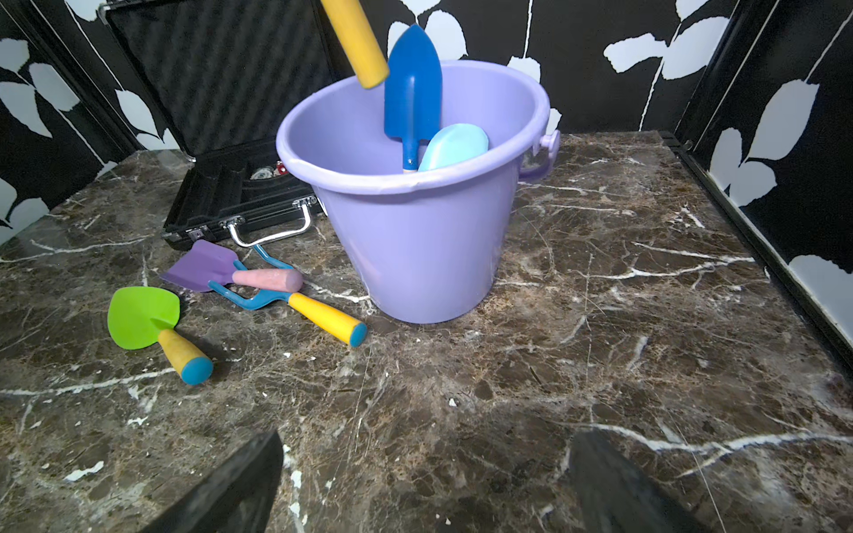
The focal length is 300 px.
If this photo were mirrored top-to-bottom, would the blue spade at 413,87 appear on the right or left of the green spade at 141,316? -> right
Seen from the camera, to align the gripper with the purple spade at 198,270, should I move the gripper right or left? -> left
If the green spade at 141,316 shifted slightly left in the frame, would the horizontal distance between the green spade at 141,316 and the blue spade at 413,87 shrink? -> no
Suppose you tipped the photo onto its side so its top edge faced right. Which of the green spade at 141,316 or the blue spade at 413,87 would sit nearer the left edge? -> the green spade
